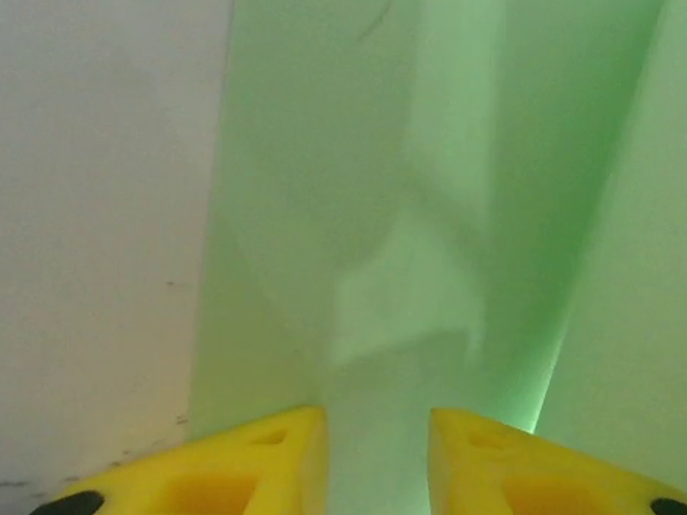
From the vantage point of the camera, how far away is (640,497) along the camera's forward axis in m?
0.062

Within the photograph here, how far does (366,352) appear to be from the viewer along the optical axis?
0.093m

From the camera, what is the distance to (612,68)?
10.6 centimetres

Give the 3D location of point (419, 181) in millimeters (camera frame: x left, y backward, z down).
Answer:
(-11, -84, -11)

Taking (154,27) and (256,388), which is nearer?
(154,27)

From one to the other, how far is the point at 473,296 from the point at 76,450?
68 millimetres

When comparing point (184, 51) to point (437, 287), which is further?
point (437, 287)

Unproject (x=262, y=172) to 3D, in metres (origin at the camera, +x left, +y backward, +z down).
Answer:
(0.009, -0.068, -0.010)

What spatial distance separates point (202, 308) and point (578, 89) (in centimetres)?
7.6

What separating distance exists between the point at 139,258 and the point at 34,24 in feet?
0.079

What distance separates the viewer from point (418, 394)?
0.353ft

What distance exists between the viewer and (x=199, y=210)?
0.065 meters

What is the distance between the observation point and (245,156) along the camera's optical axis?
0.066 meters

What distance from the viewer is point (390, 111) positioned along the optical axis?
2.96 inches

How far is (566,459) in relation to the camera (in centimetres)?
7.1

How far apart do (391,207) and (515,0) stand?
0.035m

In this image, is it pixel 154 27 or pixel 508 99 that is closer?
pixel 154 27

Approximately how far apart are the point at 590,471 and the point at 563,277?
0.217ft

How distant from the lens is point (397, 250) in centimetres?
8.7

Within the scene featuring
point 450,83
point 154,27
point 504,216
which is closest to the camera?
point 154,27

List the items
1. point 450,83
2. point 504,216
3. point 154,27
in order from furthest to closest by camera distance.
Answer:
point 504,216
point 450,83
point 154,27

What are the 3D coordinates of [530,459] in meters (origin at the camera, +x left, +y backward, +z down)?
(-0.023, -0.071, 0.025)

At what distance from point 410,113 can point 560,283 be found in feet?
0.223
